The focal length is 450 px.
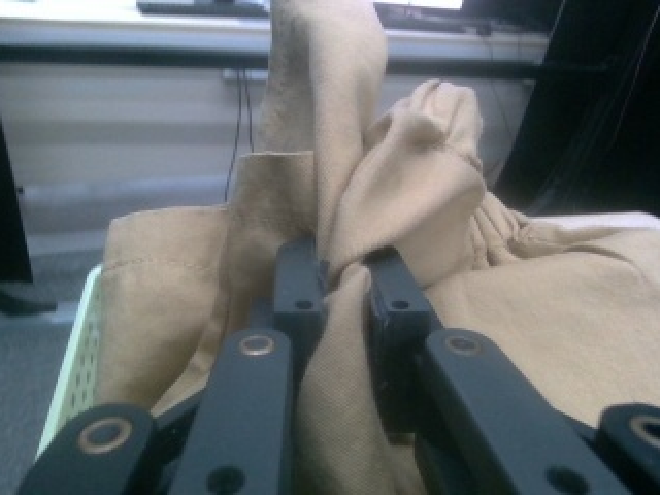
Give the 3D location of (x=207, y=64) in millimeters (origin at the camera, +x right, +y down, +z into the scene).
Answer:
(-287, -425, 1018)

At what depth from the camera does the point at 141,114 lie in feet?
4.309

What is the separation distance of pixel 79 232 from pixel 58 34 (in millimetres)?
658

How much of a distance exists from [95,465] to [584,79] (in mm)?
1721

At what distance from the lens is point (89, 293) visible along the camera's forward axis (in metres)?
0.300

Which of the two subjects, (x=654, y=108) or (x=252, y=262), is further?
(x=654, y=108)

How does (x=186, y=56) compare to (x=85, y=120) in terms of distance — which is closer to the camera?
(x=186, y=56)

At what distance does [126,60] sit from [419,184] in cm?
103.3

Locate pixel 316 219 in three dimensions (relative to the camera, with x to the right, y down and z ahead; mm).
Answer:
(-4, -7, 113)

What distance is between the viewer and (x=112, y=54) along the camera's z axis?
0.928 metres

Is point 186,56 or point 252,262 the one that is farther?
point 186,56

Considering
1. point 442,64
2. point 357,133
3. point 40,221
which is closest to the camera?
point 357,133

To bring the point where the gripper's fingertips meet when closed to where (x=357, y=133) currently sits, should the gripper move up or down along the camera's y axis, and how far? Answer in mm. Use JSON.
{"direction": "up", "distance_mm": 37}

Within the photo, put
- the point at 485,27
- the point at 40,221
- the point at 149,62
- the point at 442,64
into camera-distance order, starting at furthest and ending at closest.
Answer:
the point at 485,27, the point at 40,221, the point at 442,64, the point at 149,62

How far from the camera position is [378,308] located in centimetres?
8.2

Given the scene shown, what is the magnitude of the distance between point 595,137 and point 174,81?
52.86 inches

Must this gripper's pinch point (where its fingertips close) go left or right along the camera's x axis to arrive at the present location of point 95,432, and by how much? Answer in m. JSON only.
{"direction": "left", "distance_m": 0.030}

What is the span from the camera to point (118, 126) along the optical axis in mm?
1309

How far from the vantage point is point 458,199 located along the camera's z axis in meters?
0.119

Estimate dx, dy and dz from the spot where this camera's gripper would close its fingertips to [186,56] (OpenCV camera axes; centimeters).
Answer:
(-32.6, -44.1, 87.6)

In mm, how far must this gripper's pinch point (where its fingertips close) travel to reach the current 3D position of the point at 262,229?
22

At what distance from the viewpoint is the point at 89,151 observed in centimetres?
131.9

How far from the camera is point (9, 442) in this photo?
0.923m

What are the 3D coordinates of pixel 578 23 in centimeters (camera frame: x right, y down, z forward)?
(71.1, -64.4, 134.6)

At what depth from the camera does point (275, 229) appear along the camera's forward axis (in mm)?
120

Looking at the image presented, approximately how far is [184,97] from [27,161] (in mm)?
509
